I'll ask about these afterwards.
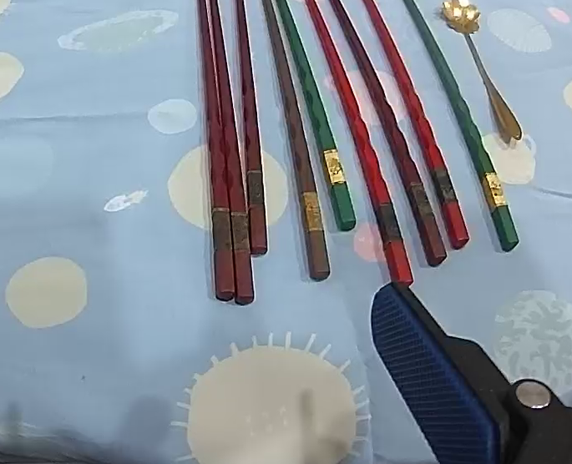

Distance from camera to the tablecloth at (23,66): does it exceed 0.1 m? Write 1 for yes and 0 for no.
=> 1
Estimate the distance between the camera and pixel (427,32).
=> 0.301 m
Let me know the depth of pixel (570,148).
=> 0.265 m
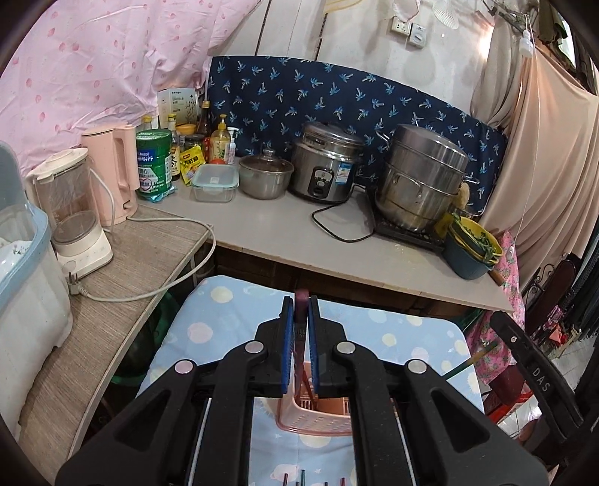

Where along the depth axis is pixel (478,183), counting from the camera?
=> 0.799 m
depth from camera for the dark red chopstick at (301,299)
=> 0.116 m
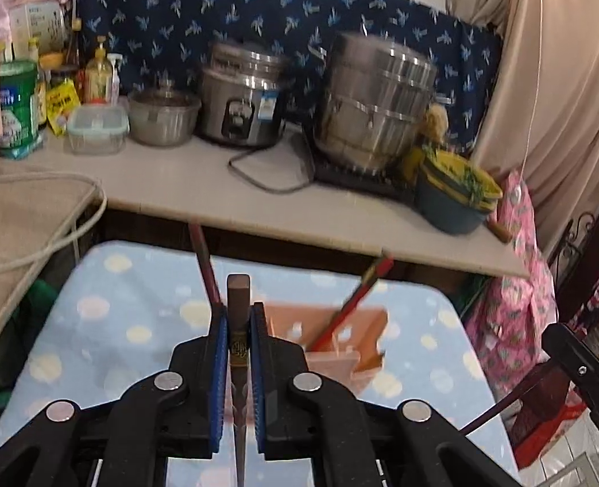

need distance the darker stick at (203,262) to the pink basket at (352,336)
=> 0.208 m
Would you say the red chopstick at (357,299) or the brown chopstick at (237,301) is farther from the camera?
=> The red chopstick
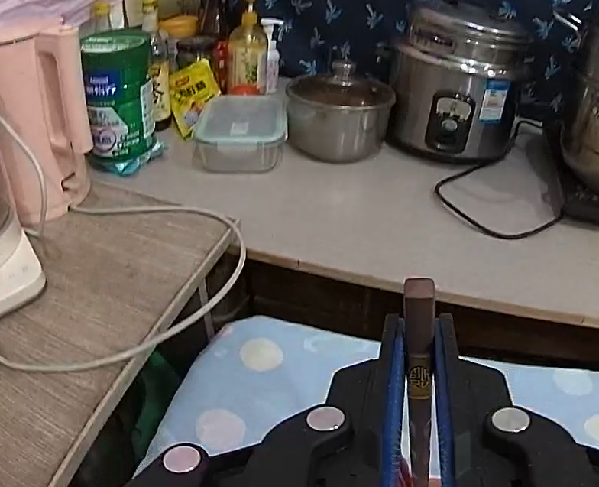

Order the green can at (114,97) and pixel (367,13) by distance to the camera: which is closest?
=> The green can at (114,97)
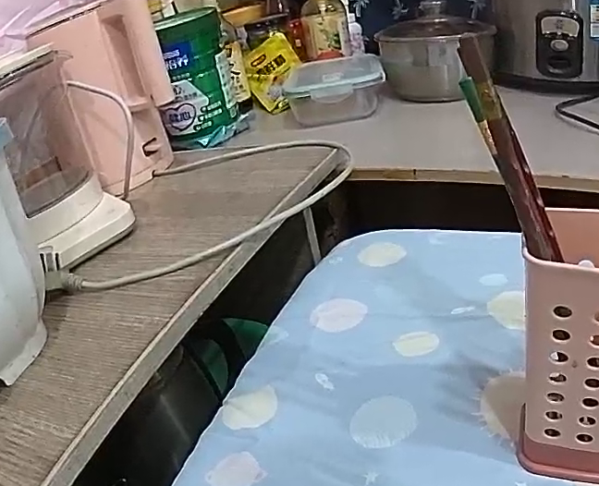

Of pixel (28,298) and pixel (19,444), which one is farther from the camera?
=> Pixel (28,298)
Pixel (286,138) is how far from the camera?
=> 0.827 m
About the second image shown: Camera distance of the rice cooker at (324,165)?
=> 0.718 m
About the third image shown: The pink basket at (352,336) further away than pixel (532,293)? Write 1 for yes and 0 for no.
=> 0
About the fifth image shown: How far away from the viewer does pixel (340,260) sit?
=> 0.574 m
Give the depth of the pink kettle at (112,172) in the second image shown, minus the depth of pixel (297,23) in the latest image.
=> -0.654 m
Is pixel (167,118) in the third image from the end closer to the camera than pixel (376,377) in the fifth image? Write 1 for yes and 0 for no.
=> 0
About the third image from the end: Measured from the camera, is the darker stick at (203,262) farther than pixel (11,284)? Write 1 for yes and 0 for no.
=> 0
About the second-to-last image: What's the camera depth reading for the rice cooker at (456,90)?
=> 0.698 m
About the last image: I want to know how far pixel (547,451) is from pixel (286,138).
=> 0.623 m
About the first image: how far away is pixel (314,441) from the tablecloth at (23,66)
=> 0.257 m
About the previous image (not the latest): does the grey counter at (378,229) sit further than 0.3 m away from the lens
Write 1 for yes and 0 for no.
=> 1
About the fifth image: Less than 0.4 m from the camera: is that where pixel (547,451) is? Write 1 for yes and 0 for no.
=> 1
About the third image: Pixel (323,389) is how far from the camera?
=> 0.079 m
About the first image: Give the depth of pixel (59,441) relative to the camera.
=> 0.171 m
